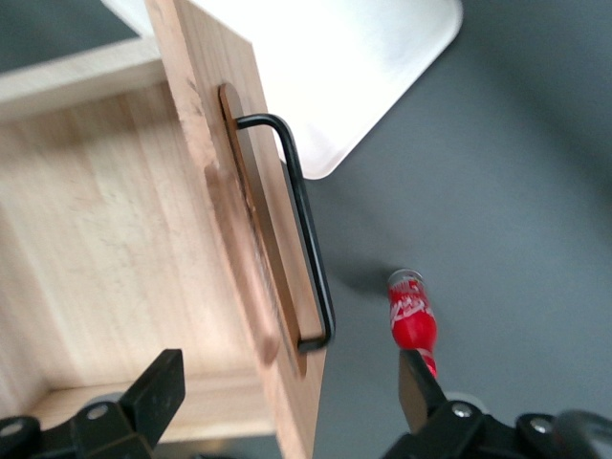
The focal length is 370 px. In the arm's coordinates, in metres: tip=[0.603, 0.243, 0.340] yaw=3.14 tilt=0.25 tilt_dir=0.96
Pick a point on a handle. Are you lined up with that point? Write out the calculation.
Handle: at (312, 240)
Going straight down, the gripper lands at: (314, 270)
Gap right in the image ≈ -0.002 m
Gap up in the image ≈ 0.020 m
Image right, in the arm's axes = (cos(yaw), sin(yaw)) = (cos(3.14), sin(3.14)) = (-1.000, 0.002)
Image up, in the arm's axes = (-sin(yaw), cos(yaw)) = (-0.002, -1.000)
Move = gap right * image right + gap up * image up = -0.002 * (-1.000, 0.002) + 0.020 * (-0.002, -1.000) = (0.002, -0.020) m
Target = tip + move = (0.603, 0.243) + (0.002, -0.020) = (0.605, 0.223) m
Length of the move = sqrt(0.002^2 + (-0.020)^2) = 0.02010 m
Lined up (within 0.02 m)? 0.02010 >= 0.02, so no
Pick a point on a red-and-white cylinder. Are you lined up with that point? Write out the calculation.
Red-and-white cylinder: at (410, 321)
Going straight down, the gripper lands at: (314, 270)
Gap right in the image ≈ 0.084 m
Gap up in the image ≈ -0.133 m
Image right, in the arm's axes = (cos(yaw), sin(yaw)) = (cos(3.14), sin(3.14)) = (-1.000, 0.002)
Image up, in the arm's axes = (-sin(yaw), cos(yaw)) = (-0.002, -1.000)
Move = gap right * image right + gap up * image up = 0.084 * (-1.000, 0.002) + (-0.133) * (-0.002, -1.000) = (-0.084, 0.133) m
Target = tip + move = (0.603, 0.243) + (-0.084, 0.133) = (0.519, 0.376) m
Length of the move = sqrt((-0.084)^2 + 0.133^2) = 0.157 m
Lined up (within 0.02 m)? 0.157 >= 0.02, so no
